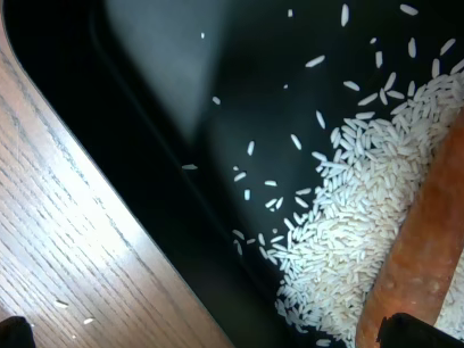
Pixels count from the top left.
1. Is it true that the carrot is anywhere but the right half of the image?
no
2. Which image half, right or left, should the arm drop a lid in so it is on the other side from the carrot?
left
